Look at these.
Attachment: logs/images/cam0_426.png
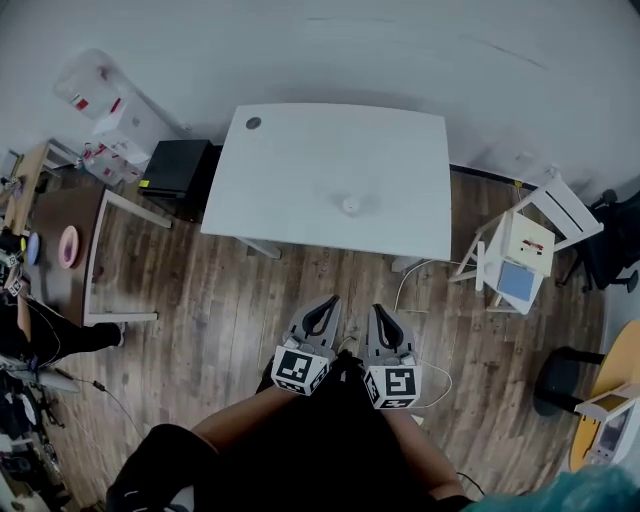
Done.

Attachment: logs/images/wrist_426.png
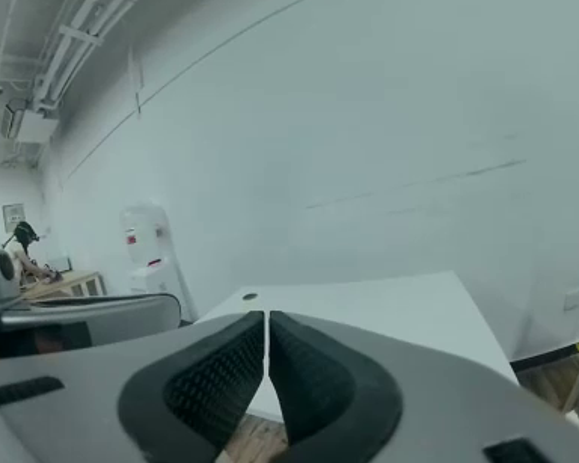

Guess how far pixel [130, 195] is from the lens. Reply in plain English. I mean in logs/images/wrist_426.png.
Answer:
Close to 68 inches.
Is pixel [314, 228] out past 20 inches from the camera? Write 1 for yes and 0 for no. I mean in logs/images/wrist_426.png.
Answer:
1
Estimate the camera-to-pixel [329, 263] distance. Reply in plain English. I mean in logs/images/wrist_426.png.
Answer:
About 45 inches.
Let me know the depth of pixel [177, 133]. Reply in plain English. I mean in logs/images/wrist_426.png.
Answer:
53 inches from the camera.
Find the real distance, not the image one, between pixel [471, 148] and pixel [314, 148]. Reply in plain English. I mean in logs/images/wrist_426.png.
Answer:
That's roughly 27 inches.
